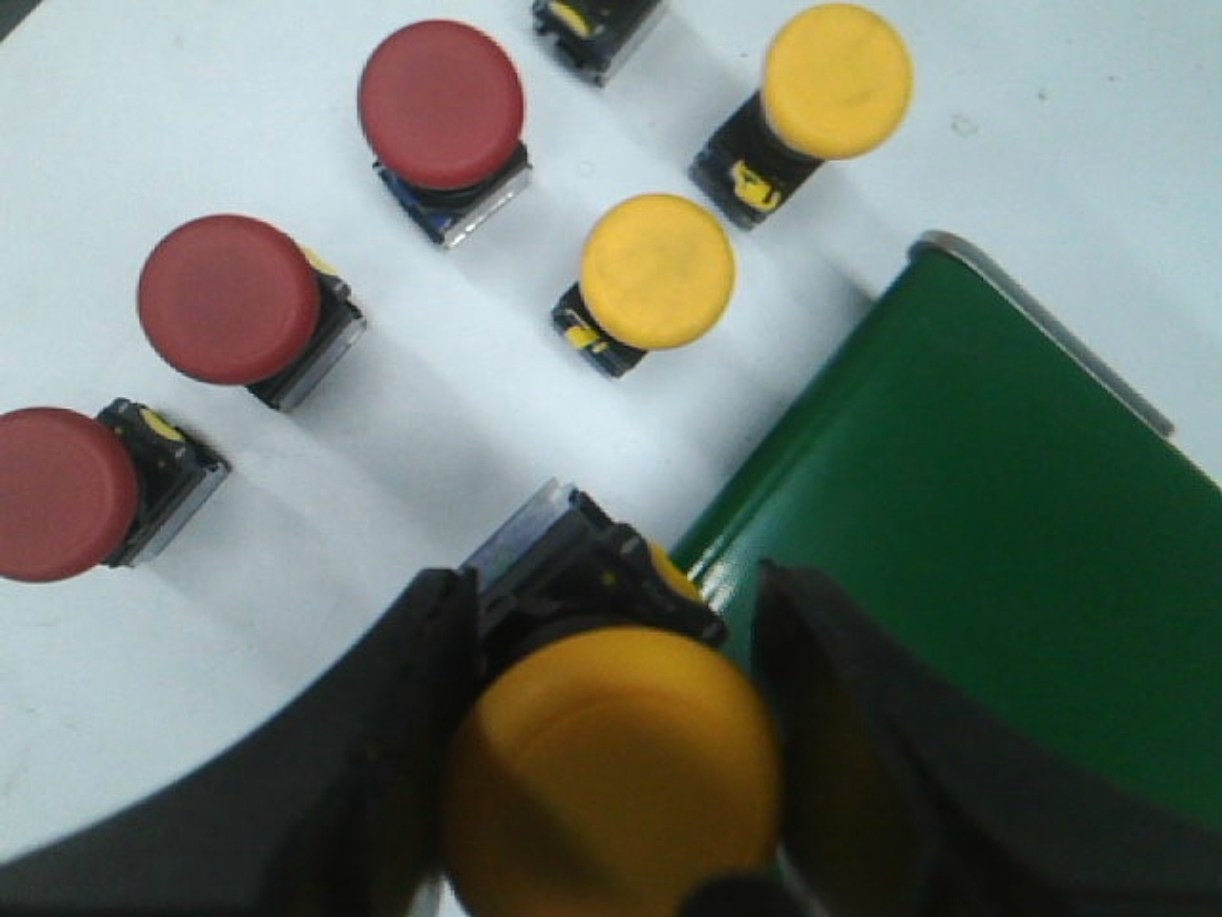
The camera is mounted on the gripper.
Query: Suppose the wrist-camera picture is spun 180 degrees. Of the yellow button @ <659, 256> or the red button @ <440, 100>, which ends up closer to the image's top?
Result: the yellow button
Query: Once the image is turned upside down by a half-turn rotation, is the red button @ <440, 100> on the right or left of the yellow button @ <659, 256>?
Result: right
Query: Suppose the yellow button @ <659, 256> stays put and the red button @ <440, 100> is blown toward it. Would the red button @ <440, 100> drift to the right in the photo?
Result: yes
